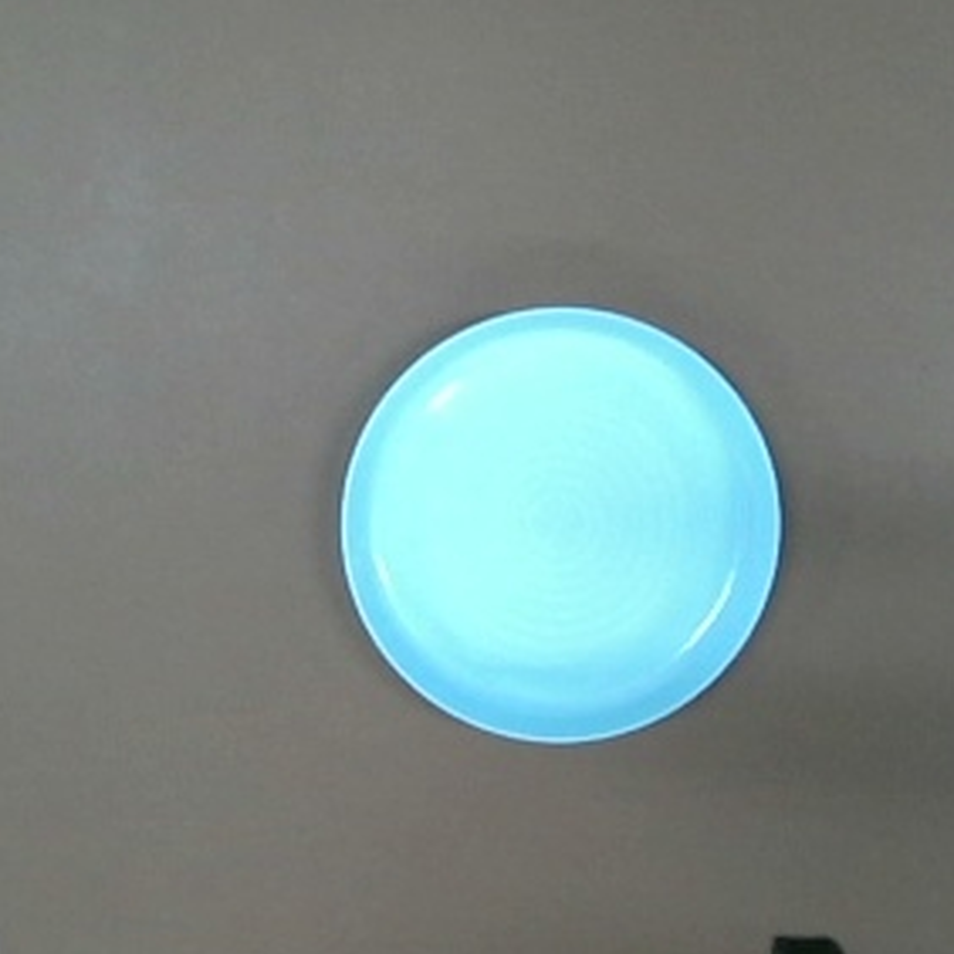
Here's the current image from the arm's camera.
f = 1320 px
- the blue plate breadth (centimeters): 18.9
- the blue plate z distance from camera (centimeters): 57.2
